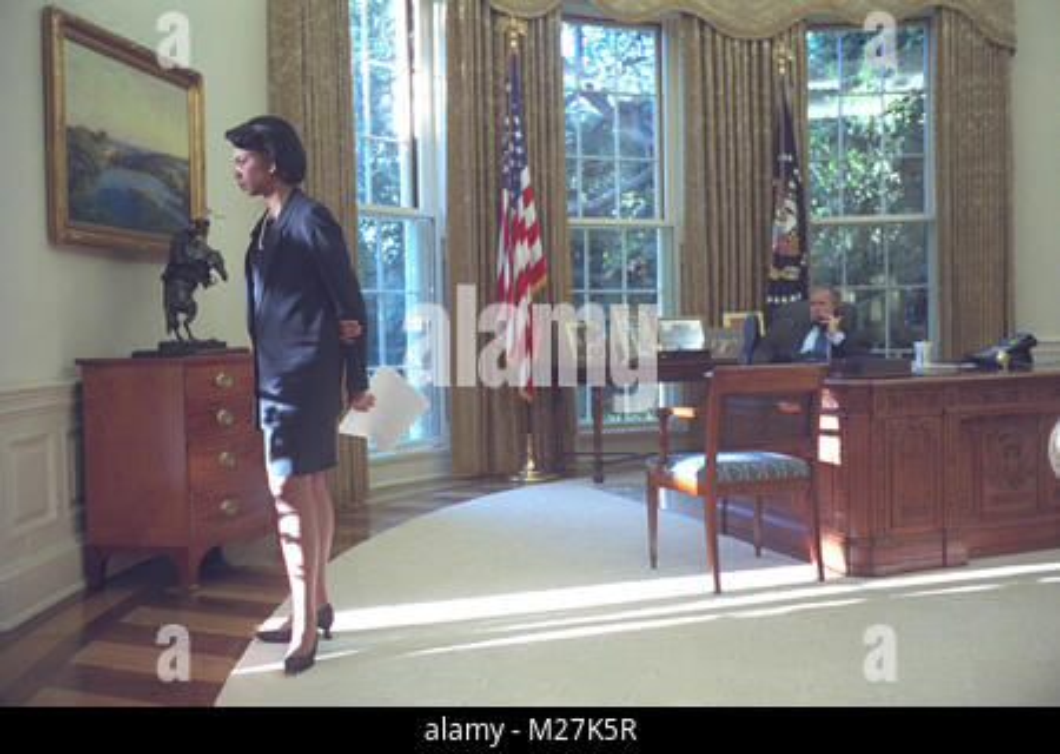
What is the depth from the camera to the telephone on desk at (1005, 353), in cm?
407.4
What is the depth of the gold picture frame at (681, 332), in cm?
662.1
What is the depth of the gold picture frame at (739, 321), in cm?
698.0
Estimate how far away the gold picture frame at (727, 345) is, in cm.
664.1
